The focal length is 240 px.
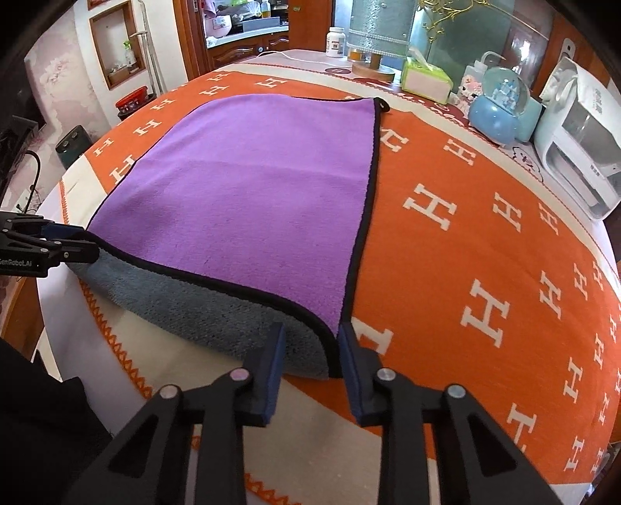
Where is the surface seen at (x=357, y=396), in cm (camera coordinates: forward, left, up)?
(6.8, -1.5, -4.2)

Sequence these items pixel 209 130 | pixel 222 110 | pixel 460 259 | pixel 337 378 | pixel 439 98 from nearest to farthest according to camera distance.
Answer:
pixel 337 378, pixel 460 259, pixel 209 130, pixel 222 110, pixel 439 98

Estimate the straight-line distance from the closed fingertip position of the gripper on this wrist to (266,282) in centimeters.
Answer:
4.8

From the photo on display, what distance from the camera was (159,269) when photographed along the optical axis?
14.7 cm

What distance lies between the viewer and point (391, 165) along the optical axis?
22.2 cm

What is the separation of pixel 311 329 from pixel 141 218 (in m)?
0.187

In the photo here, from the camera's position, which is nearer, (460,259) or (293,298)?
(293,298)

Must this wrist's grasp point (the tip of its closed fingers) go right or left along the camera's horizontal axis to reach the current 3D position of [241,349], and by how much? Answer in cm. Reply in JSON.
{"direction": "left", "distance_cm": 4.2}

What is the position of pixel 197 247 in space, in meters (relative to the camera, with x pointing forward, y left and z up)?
(0.165, 0.087, 0.015)

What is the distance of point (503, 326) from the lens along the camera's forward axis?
0.144m

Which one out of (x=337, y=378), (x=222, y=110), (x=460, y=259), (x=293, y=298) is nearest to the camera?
(x=337, y=378)

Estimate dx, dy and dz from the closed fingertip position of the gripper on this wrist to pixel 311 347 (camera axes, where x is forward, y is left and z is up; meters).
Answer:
(-0.007, 0.001, -0.006)

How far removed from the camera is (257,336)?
0.128 m

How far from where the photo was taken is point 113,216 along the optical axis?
0.593ft

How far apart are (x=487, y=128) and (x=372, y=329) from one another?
1.370 feet

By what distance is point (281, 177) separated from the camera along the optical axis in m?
0.200

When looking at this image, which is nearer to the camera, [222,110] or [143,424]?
[143,424]

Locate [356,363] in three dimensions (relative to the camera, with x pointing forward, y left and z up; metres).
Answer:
(0.082, -0.017, -0.035)

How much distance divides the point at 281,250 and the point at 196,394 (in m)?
0.117

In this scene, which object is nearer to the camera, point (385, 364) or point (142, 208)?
point (385, 364)

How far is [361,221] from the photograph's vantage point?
0.593ft

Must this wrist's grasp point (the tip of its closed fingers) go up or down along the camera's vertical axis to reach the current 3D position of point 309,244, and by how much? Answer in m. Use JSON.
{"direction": "up", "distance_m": 0.052}

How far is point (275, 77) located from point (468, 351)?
52.5 centimetres

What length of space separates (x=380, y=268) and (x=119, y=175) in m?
0.336

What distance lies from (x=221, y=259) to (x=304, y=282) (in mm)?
62

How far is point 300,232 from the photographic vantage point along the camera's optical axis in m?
0.173

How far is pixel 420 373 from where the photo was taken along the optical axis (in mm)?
132
